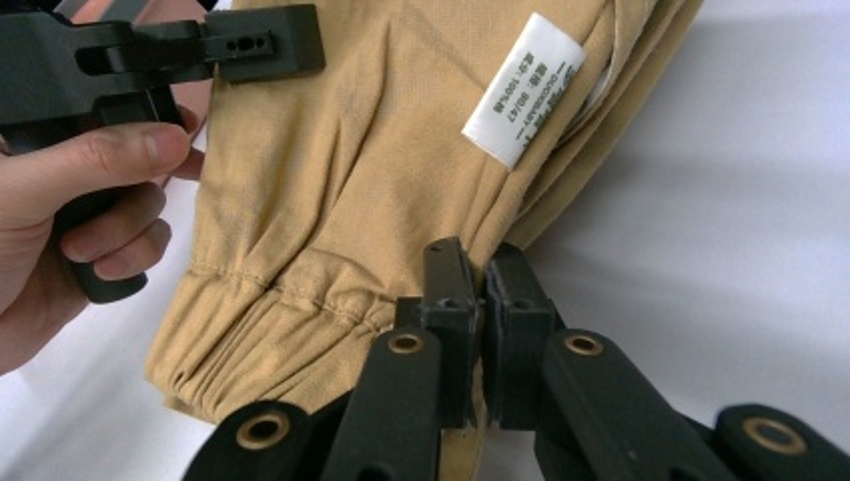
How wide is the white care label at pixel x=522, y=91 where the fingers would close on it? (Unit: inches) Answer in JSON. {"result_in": 0.5}
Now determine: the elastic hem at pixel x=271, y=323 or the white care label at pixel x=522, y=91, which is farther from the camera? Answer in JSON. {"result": "elastic hem"}
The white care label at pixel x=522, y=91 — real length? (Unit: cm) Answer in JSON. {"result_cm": 2.8}
